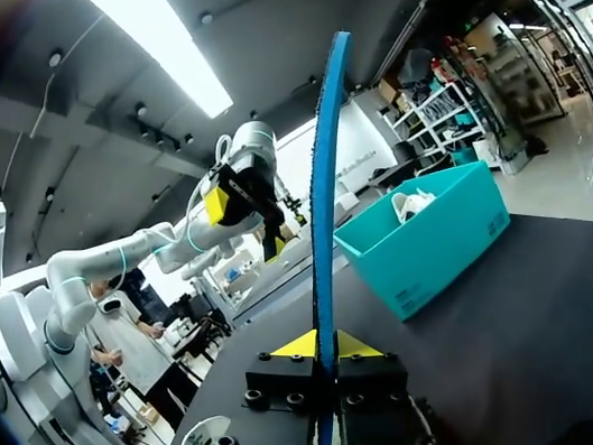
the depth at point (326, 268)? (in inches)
3.3 inches
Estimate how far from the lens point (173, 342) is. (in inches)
178.5 inches
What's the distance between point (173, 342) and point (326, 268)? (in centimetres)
604.1 centimetres
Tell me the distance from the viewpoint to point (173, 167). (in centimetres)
363.4 centimetres
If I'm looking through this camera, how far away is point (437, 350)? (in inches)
8.9 inches
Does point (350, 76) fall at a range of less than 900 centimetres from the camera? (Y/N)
Y
